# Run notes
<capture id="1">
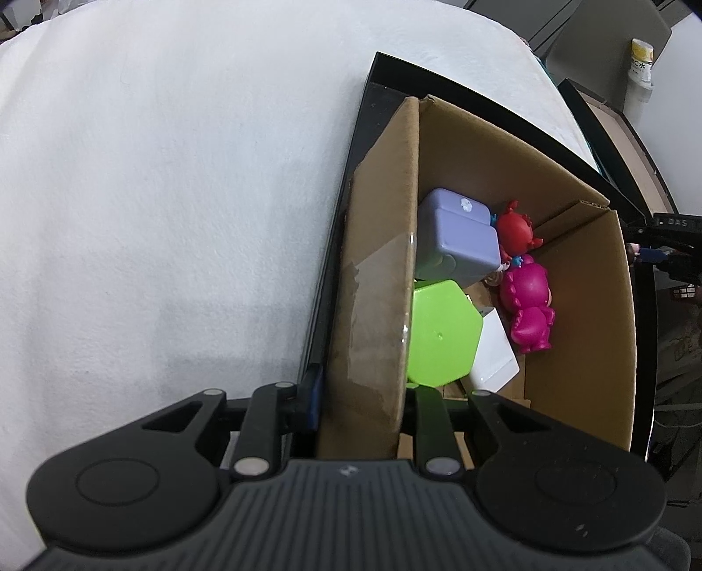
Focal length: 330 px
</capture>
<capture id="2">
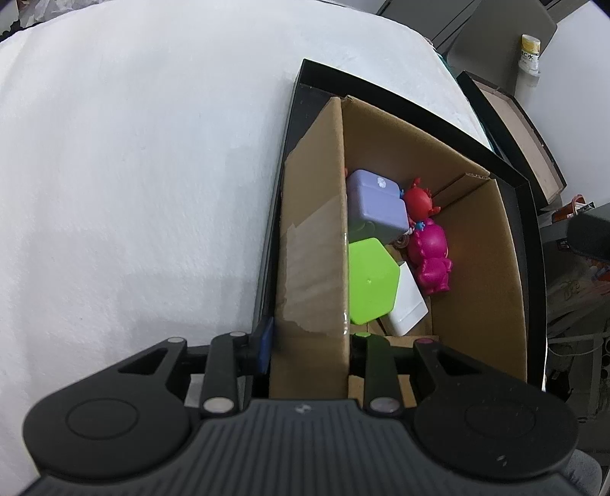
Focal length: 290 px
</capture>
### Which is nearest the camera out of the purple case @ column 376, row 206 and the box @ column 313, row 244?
The box.

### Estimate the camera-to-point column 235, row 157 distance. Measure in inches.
Approximately 8.9in.

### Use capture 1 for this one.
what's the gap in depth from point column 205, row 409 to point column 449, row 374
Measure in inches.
Approximately 2.3in.

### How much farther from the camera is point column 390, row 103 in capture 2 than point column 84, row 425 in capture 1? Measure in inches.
6.4in.

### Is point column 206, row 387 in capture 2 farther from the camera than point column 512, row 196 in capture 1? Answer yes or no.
No.

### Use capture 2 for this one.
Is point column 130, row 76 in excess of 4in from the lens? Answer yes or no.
Yes.

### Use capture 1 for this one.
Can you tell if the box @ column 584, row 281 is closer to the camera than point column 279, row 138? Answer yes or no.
Yes.

